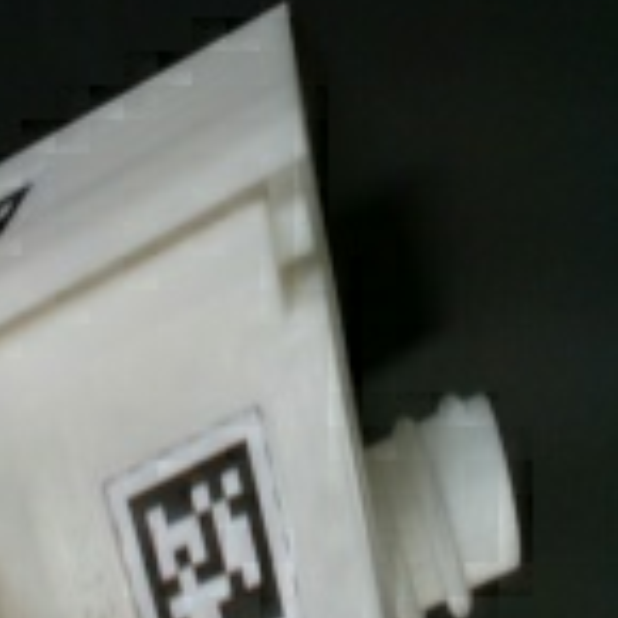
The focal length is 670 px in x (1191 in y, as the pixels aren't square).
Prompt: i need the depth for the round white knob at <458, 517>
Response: 130 mm.

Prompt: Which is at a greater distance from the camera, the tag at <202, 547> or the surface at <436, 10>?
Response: The surface at <436, 10>.

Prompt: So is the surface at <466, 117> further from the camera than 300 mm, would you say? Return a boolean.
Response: False

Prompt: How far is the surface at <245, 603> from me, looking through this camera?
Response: 108 mm.

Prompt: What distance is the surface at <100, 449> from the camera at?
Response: 101 mm.

